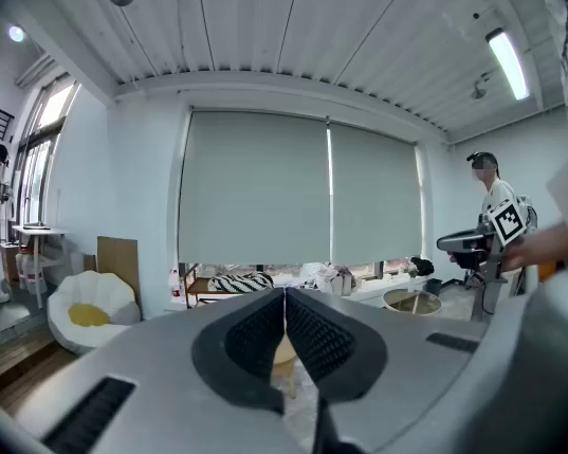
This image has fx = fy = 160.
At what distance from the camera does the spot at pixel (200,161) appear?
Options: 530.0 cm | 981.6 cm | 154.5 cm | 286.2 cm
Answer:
154.5 cm
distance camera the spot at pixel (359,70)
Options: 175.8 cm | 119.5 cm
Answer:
119.5 cm
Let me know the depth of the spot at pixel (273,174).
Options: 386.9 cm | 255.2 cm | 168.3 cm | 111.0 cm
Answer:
168.3 cm
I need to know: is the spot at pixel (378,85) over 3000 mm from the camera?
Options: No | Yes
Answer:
No
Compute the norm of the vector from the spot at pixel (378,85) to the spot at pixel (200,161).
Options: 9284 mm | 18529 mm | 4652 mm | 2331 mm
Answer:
2331 mm
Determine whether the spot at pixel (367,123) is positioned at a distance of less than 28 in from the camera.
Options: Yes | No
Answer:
No
